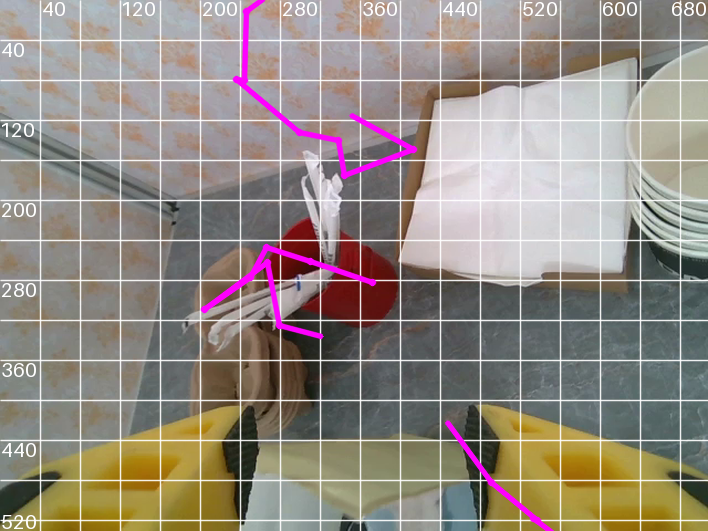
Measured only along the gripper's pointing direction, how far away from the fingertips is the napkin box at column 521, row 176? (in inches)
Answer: Still 13.2 inches.
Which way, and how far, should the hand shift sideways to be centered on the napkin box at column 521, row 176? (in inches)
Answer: Estimate: 6.1 inches to the right.
